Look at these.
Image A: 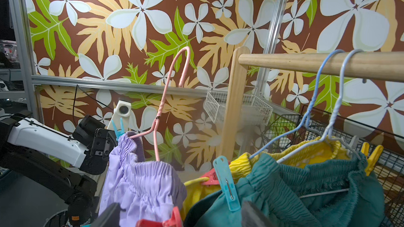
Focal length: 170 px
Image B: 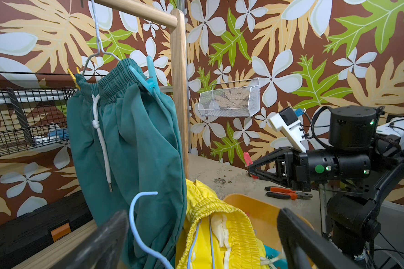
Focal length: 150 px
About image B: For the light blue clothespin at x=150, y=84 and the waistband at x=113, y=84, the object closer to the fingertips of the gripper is the light blue clothespin.
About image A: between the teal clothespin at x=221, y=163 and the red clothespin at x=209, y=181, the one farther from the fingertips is the red clothespin.
